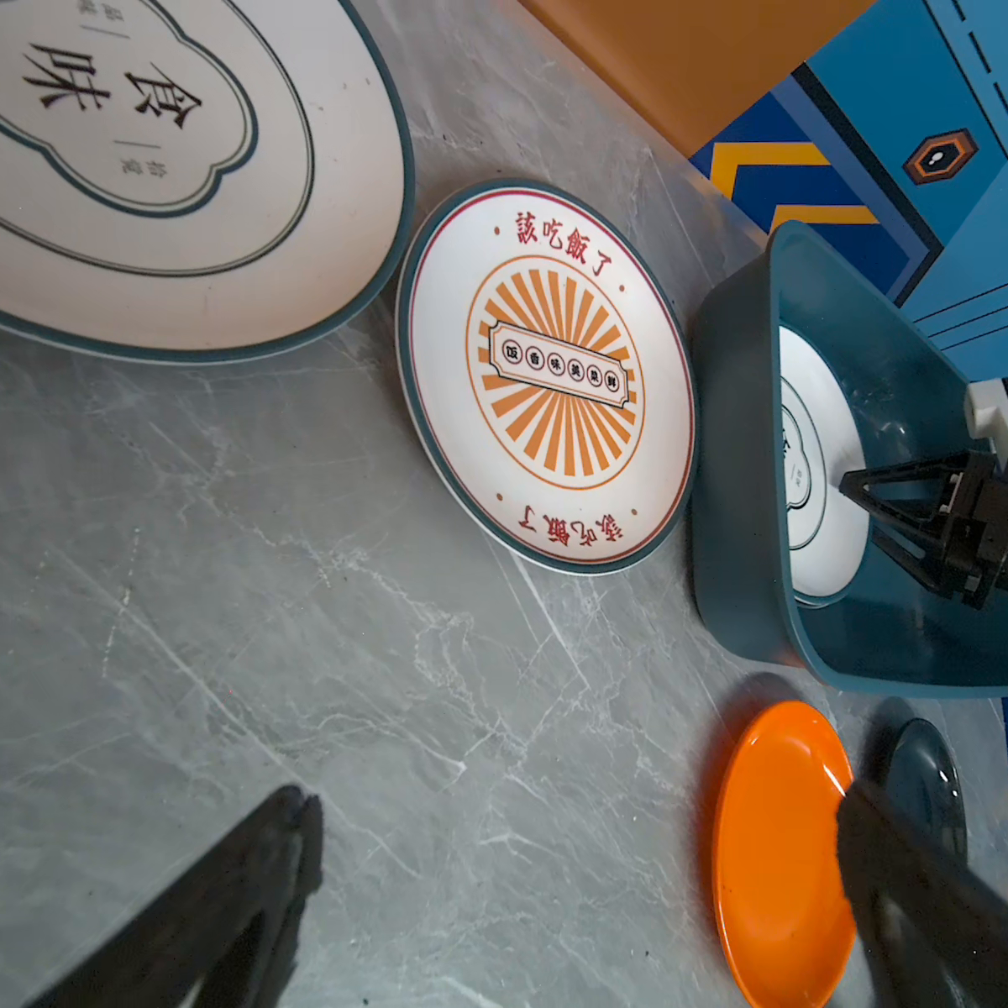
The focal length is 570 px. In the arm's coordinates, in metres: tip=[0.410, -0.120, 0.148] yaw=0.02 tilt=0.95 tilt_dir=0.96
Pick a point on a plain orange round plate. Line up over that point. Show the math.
Plain orange round plate: at (784, 918)
Where the gripper would land: (322, 736)
Offset right in the image ≈ 0.265 m
Offset up in the image ≈ -0.115 m
Image right, in the arm's axes = (cos(yaw), sin(yaw)) = (cos(0.02), sin(0.02)) = (1.000, 0.020)
Image up, in the arm's axes = (-sin(yaw), cos(yaw)) = (-0.020, 1.000)
Move = offset right * image right + offset up * image up = 0.265 * (1.000, 0.020) + (-0.115) * (-0.020, 1.000) = (0.267, -0.110) m
Goal = tip + move = (0.410, -0.120) + (0.267, -0.110) = (0.677, -0.230) m
Length of the move = sqrt(0.267^2 + (-0.110)^2) = 0.289 m
Lined up already (within 0.02 m)? 0.289 >= 0.02, so no
